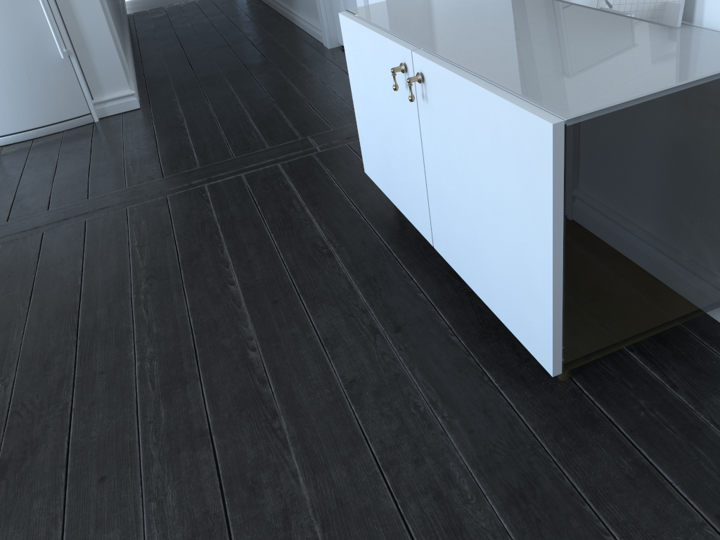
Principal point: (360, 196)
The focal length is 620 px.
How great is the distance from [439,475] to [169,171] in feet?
6.85

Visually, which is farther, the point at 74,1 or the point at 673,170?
the point at 673,170

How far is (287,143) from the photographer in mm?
3048

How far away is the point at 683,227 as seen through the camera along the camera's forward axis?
8673mm

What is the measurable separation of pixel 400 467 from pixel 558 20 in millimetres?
5881

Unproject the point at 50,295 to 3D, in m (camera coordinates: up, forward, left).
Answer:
(-0.35, 2.19, 1.09)

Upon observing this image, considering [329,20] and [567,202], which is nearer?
[329,20]

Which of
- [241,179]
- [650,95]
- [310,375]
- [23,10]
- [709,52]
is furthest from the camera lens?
[709,52]

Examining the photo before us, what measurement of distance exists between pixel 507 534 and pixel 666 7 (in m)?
1.19

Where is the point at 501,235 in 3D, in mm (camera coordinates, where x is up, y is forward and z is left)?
(-90, 1406, -322)

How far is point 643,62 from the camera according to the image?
7.41 metres

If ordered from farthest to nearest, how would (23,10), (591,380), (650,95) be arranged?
(650,95) → (23,10) → (591,380)

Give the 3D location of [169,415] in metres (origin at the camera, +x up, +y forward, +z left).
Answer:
(-0.57, 1.61, 0.50)

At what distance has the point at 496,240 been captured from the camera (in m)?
1.44

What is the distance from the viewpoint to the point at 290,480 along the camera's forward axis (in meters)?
1.38

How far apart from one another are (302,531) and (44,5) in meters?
3.19

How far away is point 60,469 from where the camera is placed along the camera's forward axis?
1508mm

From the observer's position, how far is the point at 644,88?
7833 millimetres

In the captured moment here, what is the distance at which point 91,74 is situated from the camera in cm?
374

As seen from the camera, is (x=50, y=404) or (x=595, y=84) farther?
(x=595, y=84)

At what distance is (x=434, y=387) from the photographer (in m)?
1.55

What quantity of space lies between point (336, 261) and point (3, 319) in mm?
1146

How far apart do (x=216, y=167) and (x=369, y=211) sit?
3.03 feet
